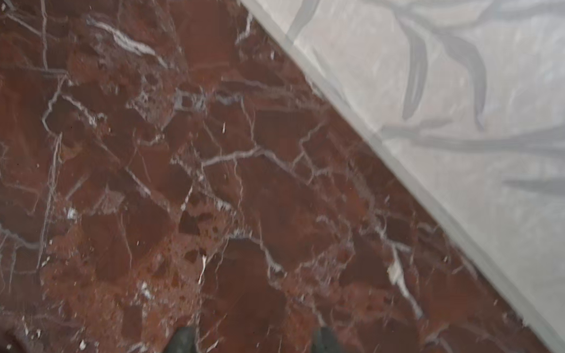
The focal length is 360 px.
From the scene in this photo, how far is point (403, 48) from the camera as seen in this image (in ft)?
1.501

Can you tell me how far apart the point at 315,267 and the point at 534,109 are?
0.287 metres

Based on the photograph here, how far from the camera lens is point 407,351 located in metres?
0.463

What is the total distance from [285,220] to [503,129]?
272 mm

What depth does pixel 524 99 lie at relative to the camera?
0.403 metres

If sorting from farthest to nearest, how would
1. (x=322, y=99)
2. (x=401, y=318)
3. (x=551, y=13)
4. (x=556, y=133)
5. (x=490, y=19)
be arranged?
(x=322, y=99)
(x=401, y=318)
(x=556, y=133)
(x=490, y=19)
(x=551, y=13)

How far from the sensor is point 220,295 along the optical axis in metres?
0.410

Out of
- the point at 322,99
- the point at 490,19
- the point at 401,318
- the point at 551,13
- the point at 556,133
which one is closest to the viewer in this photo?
the point at 551,13

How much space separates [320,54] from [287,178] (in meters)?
0.202

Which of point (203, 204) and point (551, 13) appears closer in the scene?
point (551, 13)

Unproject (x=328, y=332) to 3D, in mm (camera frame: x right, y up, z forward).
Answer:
(49, -163, 435)

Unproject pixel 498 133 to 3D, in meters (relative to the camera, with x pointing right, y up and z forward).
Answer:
(0.249, 0.050, 0.445)

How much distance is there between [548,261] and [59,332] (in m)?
0.573

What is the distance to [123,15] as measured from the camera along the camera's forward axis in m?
0.474

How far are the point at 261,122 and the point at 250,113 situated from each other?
1.8 centimetres

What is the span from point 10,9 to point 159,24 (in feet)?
0.622

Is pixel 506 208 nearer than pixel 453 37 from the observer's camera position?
No

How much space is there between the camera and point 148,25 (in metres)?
0.481

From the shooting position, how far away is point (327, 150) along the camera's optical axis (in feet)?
1.682

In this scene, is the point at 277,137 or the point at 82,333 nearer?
the point at 82,333

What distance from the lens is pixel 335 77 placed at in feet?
1.841

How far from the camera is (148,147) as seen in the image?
0.431 meters

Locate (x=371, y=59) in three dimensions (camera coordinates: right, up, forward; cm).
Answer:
(12.0, 15.4, 50.1)
